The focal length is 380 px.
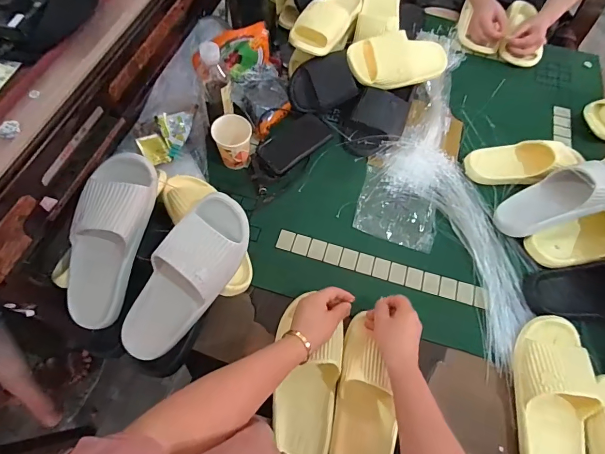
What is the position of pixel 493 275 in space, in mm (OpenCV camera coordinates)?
(338, 86, 678)

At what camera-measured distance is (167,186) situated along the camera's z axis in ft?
2.237

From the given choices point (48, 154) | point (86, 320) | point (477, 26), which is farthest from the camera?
point (477, 26)

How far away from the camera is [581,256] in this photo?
28.23 inches

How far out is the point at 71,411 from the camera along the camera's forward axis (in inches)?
40.83

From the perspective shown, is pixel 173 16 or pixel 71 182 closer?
pixel 71 182

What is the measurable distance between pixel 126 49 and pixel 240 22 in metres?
0.292

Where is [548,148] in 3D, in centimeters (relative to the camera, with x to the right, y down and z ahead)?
(49.8, -15.8, 77.5)

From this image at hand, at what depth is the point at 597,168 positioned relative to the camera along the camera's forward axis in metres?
0.677

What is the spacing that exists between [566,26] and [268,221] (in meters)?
1.131

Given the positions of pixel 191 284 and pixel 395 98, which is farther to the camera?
pixel 395 98

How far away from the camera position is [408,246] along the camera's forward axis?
727 mm

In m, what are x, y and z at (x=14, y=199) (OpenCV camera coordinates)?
(-0.369, -0.035, 0.490)

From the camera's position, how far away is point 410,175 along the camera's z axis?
0.786 metres

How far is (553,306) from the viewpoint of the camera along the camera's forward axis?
25.52 inches

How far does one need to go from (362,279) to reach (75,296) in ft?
1.550

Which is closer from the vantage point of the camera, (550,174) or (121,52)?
(121,52)

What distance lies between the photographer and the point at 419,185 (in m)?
0.778

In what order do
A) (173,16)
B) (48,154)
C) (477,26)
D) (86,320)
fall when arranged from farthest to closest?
1. (477,26)
2. (173,16)
3. (86,320)
4. (48,154)

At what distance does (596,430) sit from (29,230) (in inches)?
33.83

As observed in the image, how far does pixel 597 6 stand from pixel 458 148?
2.462ft

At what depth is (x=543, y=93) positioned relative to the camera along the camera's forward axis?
94.7 centimetres

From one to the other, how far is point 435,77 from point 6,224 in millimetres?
858
